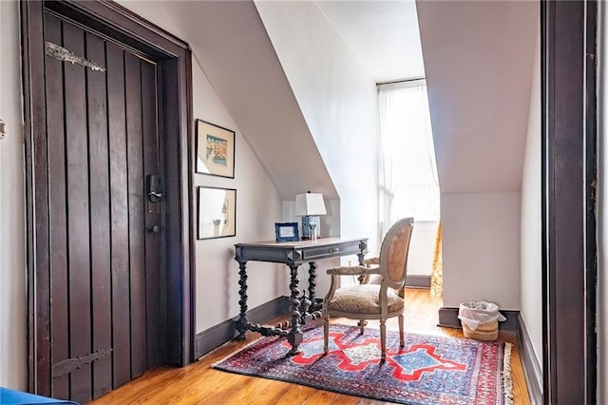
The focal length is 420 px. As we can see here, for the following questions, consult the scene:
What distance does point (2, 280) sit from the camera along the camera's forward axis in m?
1.69

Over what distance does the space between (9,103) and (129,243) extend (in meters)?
1.01

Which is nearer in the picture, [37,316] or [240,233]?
[37,316]

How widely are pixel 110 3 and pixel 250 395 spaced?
219cm

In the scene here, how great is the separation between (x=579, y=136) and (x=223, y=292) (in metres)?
2.52

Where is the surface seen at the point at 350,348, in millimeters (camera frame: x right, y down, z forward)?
(318, 1006, 2902)

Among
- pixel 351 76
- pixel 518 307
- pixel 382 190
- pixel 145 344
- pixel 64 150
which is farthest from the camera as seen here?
pixel 382 190

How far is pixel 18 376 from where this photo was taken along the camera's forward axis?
5.77 feet

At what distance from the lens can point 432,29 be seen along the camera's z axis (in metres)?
2.31

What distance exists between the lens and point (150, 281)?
265 cm

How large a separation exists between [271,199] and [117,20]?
1933mm

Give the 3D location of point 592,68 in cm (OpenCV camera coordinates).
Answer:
(79, -36, 115)

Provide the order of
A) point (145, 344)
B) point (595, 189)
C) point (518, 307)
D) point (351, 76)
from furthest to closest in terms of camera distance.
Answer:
point (351, 76)
point (518, 307)
point (145, 344)
point (595, 189)

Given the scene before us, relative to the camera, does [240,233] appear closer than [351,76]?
Yes

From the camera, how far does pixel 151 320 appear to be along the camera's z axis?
2656 millimetres

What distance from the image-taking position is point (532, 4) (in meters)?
2.08

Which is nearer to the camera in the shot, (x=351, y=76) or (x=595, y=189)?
(x=595, y=189)

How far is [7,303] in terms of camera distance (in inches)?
67.5

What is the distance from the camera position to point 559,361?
1.25 m

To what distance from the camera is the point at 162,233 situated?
107 inches

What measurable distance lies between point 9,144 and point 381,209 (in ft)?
13.4

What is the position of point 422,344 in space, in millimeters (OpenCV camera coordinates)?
(833, 1001, 2963)

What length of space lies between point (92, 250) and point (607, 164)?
2263 millimetres
